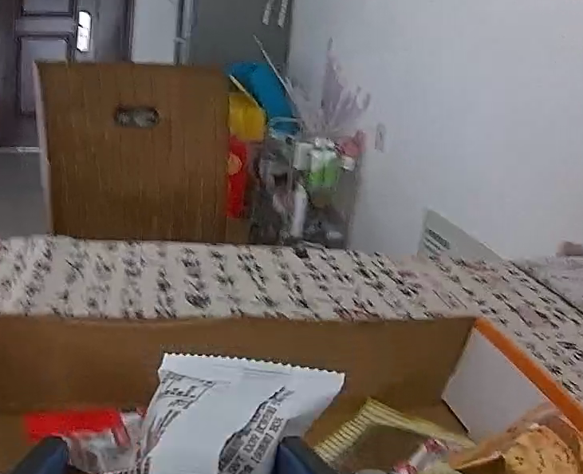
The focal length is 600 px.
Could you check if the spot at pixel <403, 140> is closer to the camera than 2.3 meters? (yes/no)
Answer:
Yes
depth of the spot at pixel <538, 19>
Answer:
1.18 meters
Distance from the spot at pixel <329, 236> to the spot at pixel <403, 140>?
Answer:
0.54 meters
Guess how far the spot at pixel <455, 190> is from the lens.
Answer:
1.53 meters
